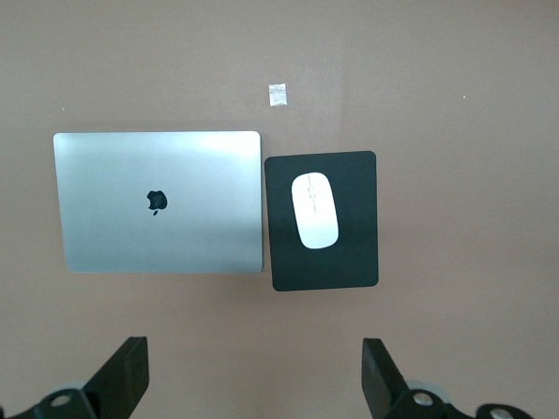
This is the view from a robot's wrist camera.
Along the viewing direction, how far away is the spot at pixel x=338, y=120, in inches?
20.3 in
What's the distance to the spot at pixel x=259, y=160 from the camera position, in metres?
0.518 m
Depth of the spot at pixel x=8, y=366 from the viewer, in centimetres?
60.1 cm
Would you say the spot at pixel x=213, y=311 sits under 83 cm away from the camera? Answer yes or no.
Yes
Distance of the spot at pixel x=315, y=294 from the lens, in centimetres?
56.5 cm
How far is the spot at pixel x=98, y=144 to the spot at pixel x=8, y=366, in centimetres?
41.2 cm
